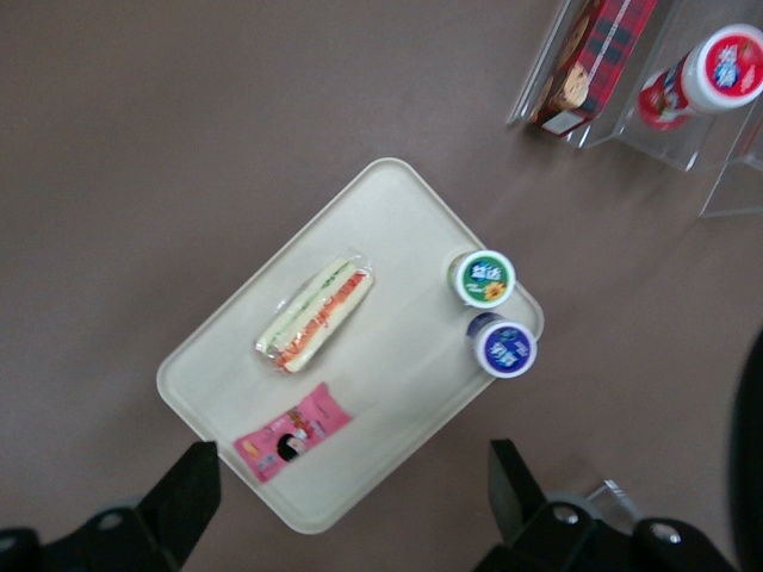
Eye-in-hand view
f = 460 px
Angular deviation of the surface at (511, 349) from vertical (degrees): 86
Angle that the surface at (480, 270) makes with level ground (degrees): 4
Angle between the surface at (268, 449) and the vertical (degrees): 89
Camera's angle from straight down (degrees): 4
